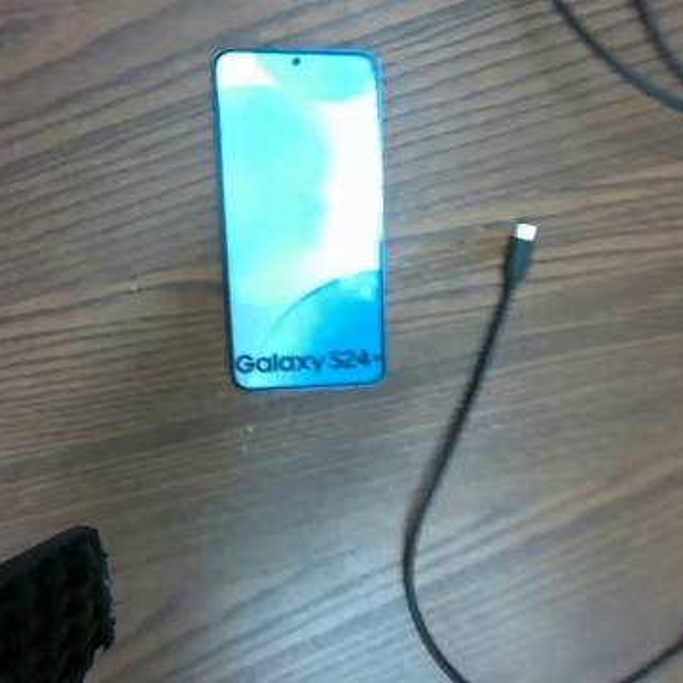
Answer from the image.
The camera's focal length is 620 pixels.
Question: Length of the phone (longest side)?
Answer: 15.6 centimetres

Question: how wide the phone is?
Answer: 7.4 centimetres

